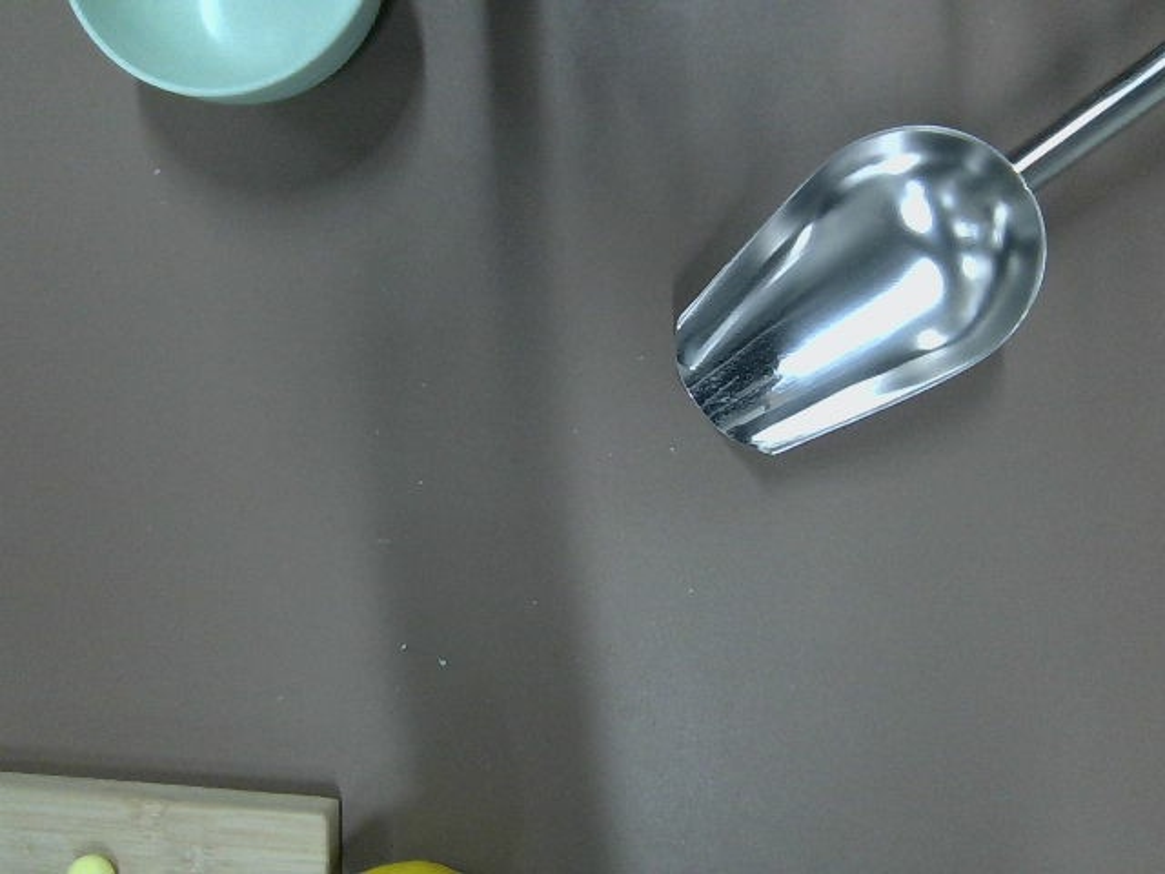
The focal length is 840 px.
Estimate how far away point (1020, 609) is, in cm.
36.2
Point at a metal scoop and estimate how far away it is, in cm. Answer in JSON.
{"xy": [856, 294], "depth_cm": 34.7}
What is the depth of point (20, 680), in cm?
40.6
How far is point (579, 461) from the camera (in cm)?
37.7
